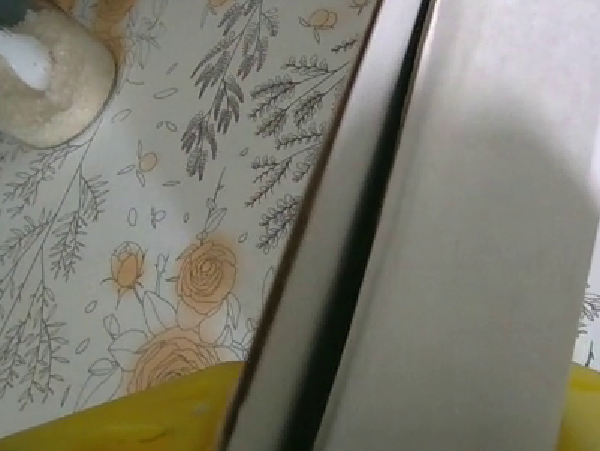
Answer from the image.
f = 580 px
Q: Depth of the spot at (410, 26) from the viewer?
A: Roughly 0.070 m.
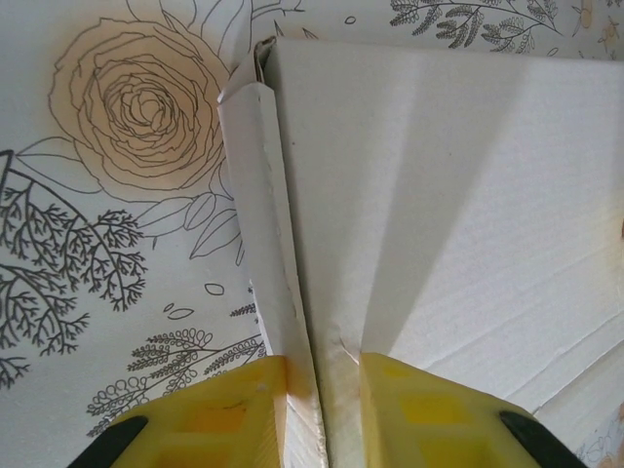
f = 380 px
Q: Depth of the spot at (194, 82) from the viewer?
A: Roughly 0.092 m.
